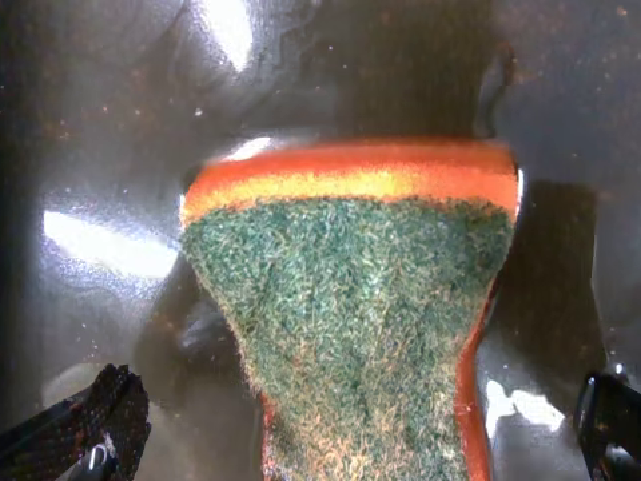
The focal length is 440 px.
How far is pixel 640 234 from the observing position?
8.1cm

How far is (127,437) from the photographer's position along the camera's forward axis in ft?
0.306

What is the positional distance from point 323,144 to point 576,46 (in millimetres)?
48

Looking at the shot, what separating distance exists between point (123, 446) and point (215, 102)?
72 mm

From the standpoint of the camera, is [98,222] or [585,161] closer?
[585,161]

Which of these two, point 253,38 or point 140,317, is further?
point 140,317

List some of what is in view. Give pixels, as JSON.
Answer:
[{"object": "thick sponge", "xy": [359, 307]}]

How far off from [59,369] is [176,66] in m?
0.085

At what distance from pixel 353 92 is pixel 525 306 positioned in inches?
2.27

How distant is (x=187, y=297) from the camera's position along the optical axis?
0.104 meters

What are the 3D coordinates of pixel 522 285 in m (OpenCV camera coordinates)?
(0.043, 0.010, 0.089)

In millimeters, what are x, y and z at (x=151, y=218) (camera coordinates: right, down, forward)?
(-36, -5, 97)

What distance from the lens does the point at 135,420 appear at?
0.315ft

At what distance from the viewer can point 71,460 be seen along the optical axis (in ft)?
0.254

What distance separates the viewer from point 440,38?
74 mm

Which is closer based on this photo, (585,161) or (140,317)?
(585,161)

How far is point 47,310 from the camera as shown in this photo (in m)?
0.111

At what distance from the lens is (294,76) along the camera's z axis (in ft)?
0.266
